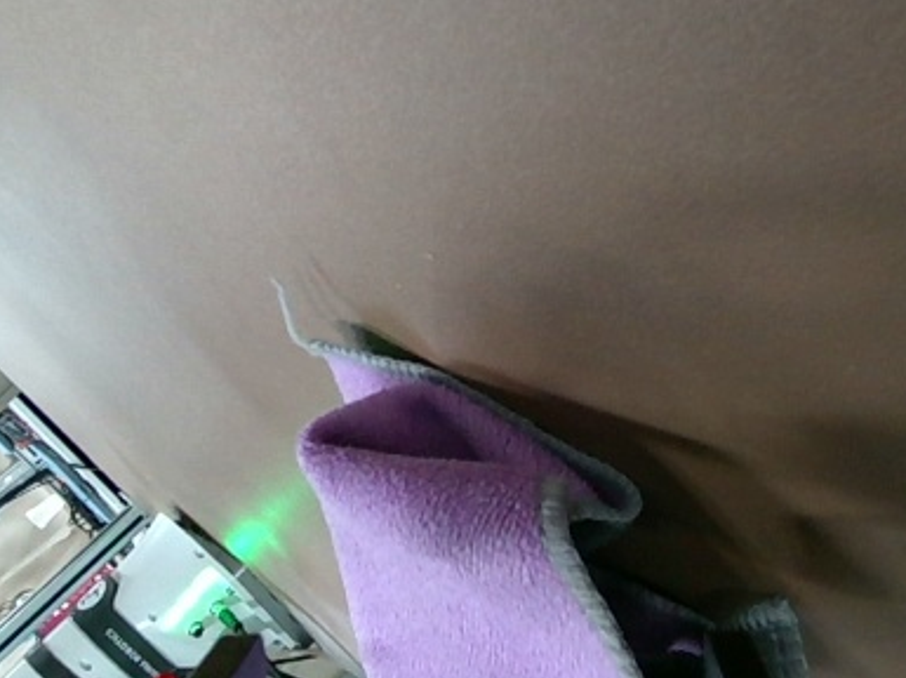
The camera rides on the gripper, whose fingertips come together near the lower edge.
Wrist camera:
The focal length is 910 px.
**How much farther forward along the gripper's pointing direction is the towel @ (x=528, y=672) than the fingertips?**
About 0.9 in along the axis.

